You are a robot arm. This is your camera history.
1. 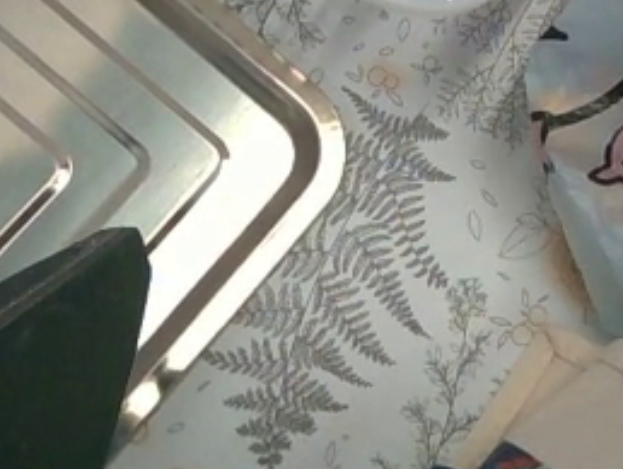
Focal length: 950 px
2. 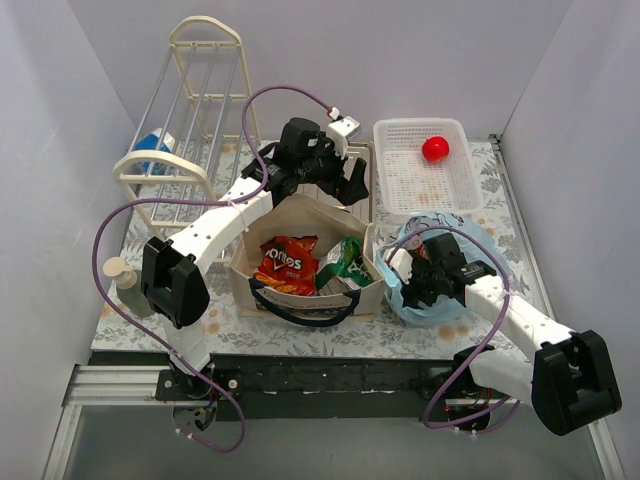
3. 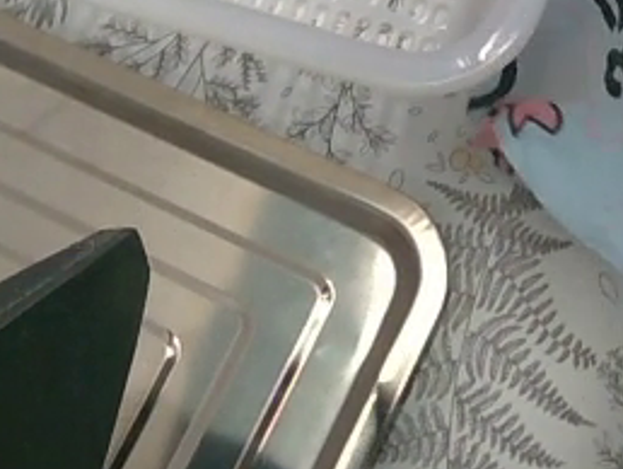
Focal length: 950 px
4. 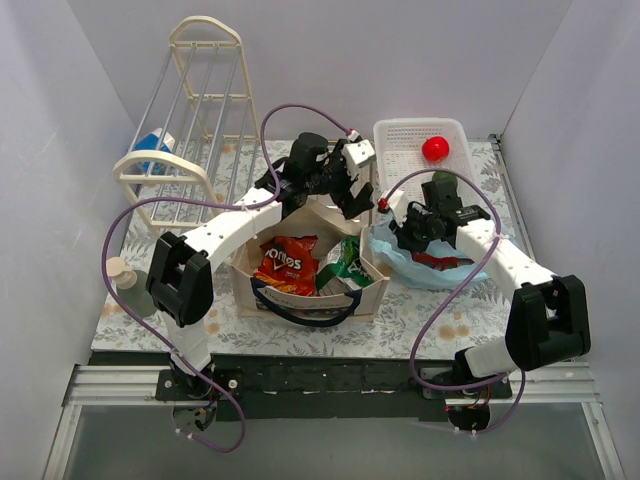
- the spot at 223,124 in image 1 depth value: 39.4 cm.
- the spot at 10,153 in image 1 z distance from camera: 38.7 cm.
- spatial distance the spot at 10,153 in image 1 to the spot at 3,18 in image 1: 5.6 cm.
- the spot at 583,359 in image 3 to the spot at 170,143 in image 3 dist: 18.5 cm.
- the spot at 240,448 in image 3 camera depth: 36.5 cm.
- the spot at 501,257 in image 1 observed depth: 39.7 cm.
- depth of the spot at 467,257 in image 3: 36.4 cm.
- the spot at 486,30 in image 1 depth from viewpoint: 40.9 cm.
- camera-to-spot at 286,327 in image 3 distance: 37.1 cm.
